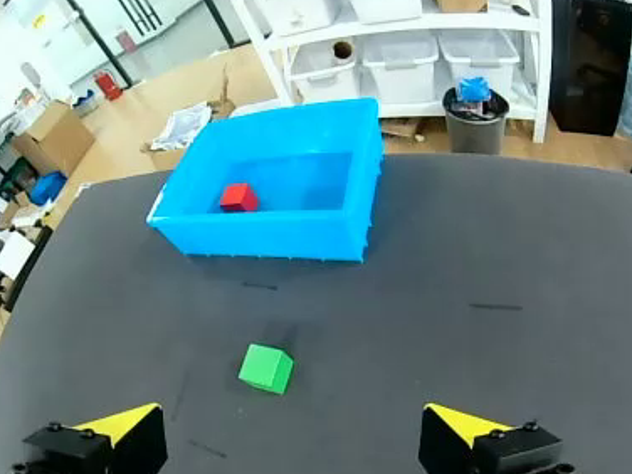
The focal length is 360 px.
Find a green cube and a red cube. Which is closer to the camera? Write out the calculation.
Green cube: at (266, 367), depth ≈ 26.6 cm
Red cube: at (234, 199), depth ≈ 37.5 cm
Compare the depths: 26.6 < 37.5
Closer: green cube
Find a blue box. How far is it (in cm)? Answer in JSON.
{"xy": [259, 237], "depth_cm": 32.4}
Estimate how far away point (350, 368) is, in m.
0.27
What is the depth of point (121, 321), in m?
0.39
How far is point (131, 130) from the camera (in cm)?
251.0
